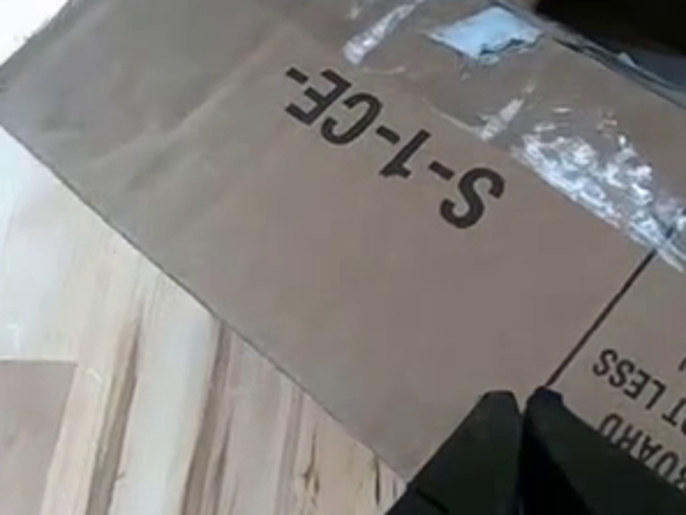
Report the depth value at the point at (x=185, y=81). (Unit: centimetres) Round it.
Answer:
It's about 14 centimetres away.
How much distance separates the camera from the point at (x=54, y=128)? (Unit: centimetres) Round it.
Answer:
Close to 15 centimetres.
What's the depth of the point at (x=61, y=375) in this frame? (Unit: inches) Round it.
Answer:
That's 11 inches.
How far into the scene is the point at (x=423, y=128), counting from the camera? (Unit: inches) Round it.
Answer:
Close to 5 inches.
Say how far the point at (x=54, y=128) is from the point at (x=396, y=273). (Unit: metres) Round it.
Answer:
0.07 metres or so.
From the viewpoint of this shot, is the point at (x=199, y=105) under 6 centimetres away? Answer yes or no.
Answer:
no
